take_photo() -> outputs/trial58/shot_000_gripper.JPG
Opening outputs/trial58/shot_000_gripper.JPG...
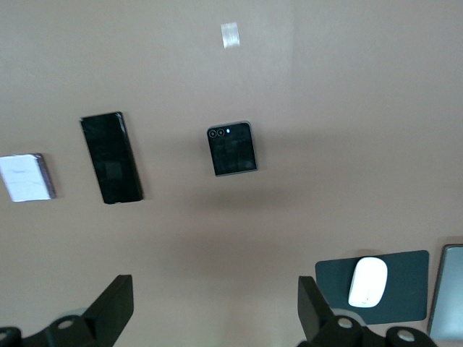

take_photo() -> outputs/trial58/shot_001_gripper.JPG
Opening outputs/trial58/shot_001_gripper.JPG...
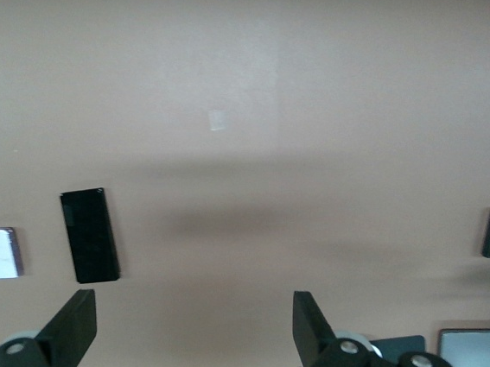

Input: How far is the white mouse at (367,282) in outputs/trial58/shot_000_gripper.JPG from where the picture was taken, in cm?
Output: 51cm
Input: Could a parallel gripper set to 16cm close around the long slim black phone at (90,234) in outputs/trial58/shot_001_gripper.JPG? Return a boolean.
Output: true
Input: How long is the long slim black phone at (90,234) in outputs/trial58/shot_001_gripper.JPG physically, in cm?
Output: 16cm
